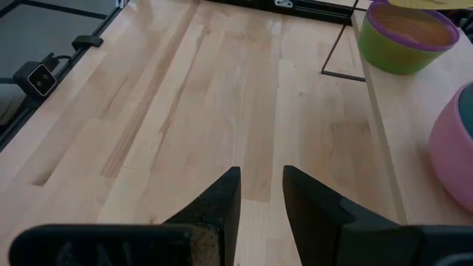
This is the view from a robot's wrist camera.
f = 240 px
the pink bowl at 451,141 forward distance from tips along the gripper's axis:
9.0 centimeters.
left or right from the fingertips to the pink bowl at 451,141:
Right.
